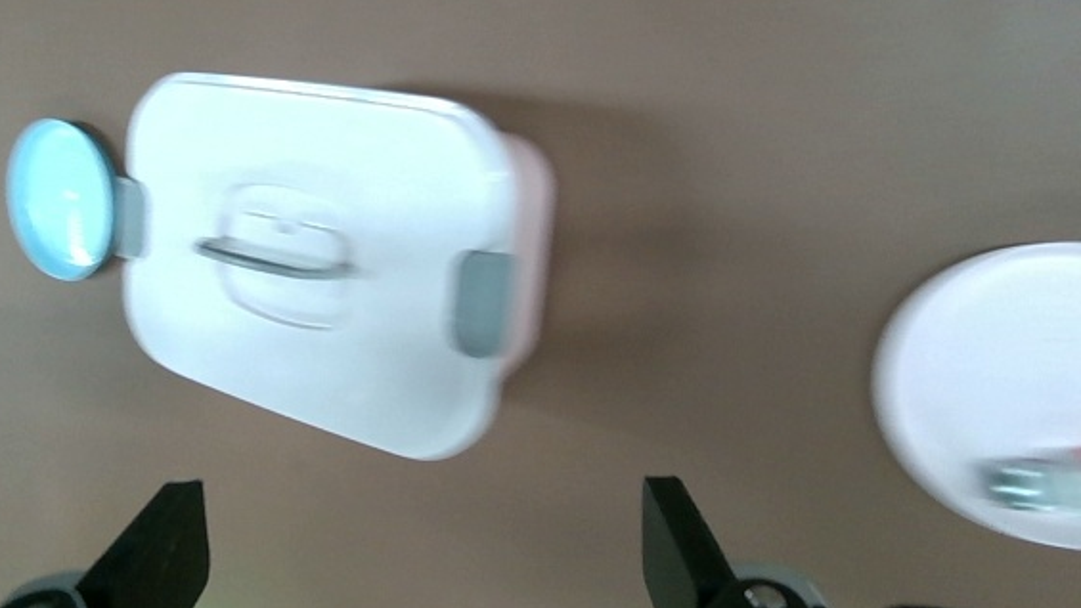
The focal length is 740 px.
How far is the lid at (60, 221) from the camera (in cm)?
83.4
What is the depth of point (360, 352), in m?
0.496
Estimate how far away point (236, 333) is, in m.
0.547
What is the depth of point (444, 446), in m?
0.468
